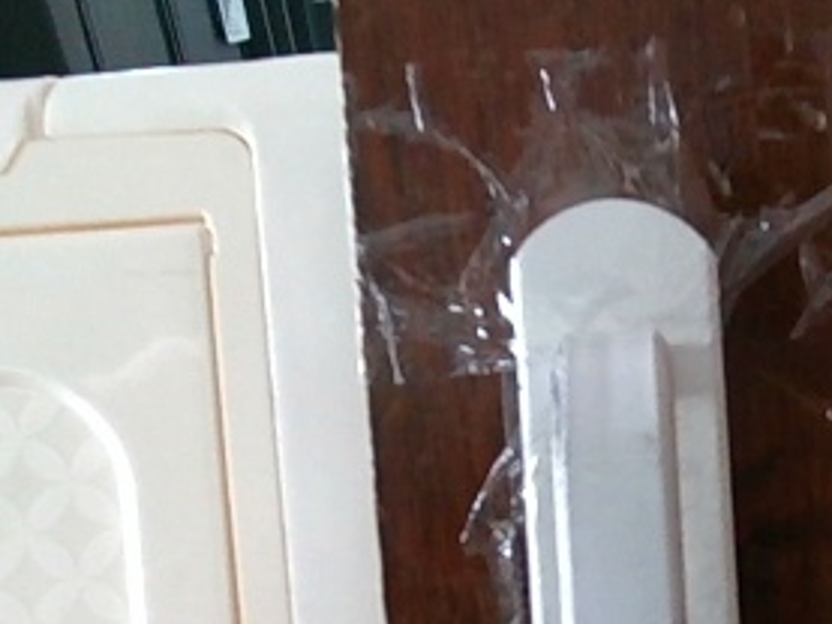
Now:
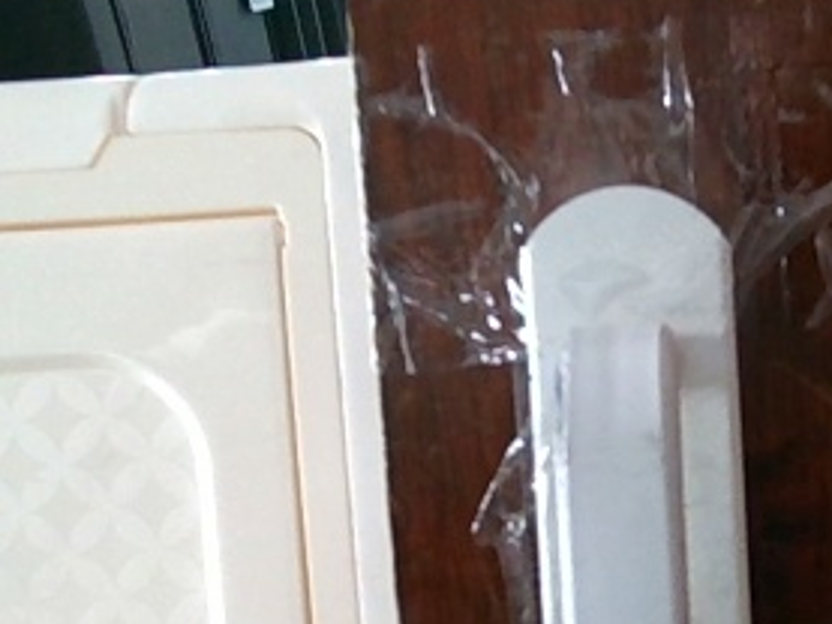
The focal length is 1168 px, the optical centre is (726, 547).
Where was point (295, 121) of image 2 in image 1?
[223, 124]
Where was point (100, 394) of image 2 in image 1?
[15, 414]
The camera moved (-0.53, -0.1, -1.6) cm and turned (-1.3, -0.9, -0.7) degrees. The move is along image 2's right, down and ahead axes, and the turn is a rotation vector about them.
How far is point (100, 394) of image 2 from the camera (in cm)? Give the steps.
In image 1: (15, 414)
Lens distortion: small
With the camera's turn undone = (15, 414) rotated by (1.3, 0.9, 0.7) degrees = (40, 380)
Parallax in x = 40 - 100 = -60 px
Pixels from centre = 40 - 726 = -686 px
Depth = (focal length × move right - pixels from centre × move ahead) / parallax = (1168 × (-0.53) - (-686) × (-1.6)) / (-60) = (-619.04 - 1097.6) / (-60) = -1716.64 / (-60) = 28.6 cm
